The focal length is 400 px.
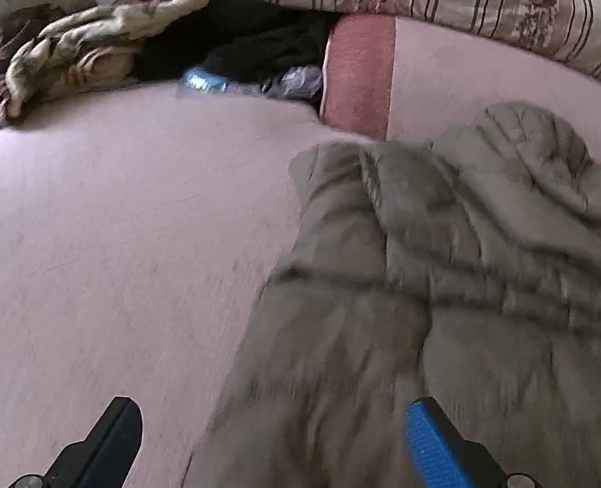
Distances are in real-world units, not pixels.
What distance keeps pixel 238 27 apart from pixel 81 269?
22.86 inches

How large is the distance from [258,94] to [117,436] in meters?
0.617

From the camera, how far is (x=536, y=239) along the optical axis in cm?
23.3

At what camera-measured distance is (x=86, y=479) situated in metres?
0.064

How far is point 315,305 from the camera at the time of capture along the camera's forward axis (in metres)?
0.219

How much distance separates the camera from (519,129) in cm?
31.8

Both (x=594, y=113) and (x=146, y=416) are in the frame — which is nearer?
(x=146, y=416)

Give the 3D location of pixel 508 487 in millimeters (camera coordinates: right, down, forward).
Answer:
(45, 49, 64)

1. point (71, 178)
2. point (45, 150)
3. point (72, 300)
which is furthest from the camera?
point (45, 150)

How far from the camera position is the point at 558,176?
0.874ft

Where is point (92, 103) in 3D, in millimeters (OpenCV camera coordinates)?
(-335, -244, 571)

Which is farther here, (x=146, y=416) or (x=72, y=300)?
(x=72, y=300)

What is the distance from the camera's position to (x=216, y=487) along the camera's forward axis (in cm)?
12.8

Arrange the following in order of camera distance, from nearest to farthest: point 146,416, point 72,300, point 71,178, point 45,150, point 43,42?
point 146,416
point 72,300
point 71,178
point 45,150
point 43,42

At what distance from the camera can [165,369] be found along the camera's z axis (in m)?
0.209

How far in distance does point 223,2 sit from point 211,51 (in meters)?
0.121

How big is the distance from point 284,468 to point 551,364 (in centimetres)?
18.0

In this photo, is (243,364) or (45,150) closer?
(243,364)

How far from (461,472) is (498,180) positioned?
235mm

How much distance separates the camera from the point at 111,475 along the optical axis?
7.5 cm

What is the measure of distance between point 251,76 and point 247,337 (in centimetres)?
55.0

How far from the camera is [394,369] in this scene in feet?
0.625

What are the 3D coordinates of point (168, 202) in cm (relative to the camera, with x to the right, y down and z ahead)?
(-12.2, -4.0, 35.8)
